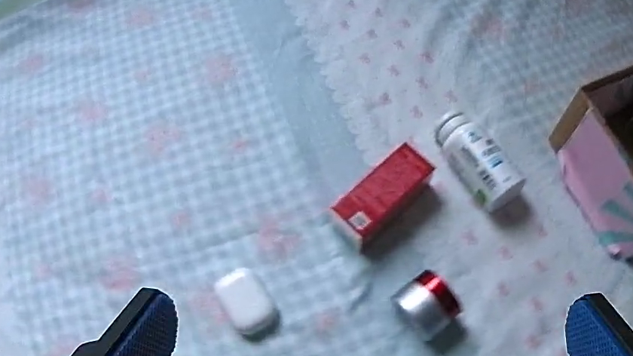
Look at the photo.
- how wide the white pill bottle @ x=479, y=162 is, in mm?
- 50 mm.
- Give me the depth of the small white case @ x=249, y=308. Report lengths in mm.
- 390 mm.
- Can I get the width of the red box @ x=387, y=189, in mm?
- 46 mm.
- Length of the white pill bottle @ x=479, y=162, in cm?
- 11.1 cm.
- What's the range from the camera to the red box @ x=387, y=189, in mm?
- 433 mm.
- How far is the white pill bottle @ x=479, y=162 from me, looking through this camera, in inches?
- 17.6 in.
